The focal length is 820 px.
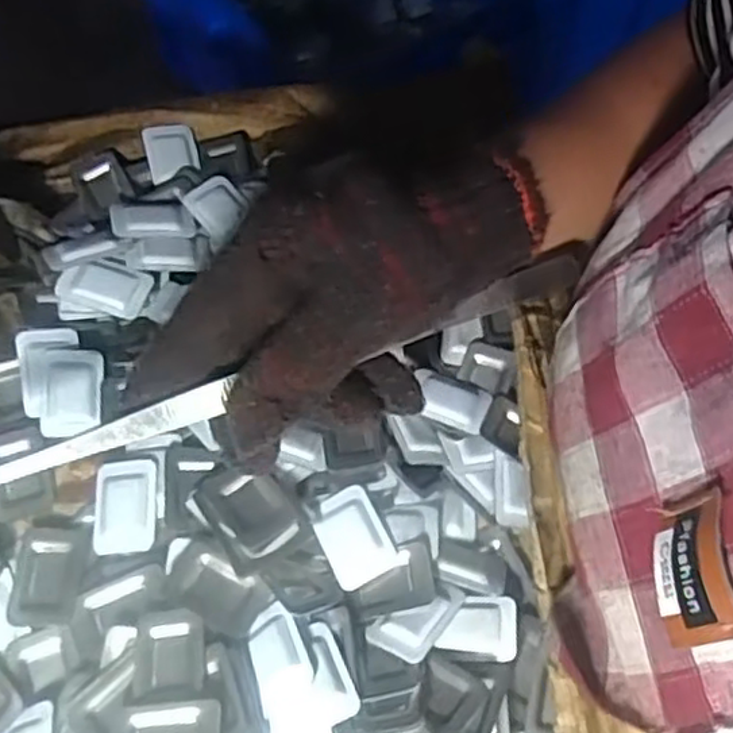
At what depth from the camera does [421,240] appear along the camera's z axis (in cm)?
29.8

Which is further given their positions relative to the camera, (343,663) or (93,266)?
(93,266)

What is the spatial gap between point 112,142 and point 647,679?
0.38 meters

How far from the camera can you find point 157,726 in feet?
0.99

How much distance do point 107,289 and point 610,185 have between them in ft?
0.78

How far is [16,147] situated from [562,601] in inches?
14.32

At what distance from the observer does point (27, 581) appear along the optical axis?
0.34 metres

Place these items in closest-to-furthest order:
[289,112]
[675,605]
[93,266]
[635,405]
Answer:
[675,605]
[635,405]
[93,266]
[289,112]

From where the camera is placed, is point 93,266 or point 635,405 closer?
point 635,405

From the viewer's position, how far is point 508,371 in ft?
1.29

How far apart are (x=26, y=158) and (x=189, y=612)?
268 millimetres

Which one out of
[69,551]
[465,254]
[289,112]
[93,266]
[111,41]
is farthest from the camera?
[111,41]

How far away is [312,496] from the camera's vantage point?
35.6 centimetres

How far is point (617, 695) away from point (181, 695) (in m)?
0.16

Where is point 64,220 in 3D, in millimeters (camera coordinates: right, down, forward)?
(-150, -73, 423)

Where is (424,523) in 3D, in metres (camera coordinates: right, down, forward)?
(0.025, 0.067, 0.346)

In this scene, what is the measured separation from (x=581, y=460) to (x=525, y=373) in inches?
3.12

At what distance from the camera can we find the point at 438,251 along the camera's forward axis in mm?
300

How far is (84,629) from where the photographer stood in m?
0.34

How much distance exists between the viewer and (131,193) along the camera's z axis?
442mm

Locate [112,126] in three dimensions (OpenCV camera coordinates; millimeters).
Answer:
(-136, -130, 458)

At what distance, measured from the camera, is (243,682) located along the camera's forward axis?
311 mm
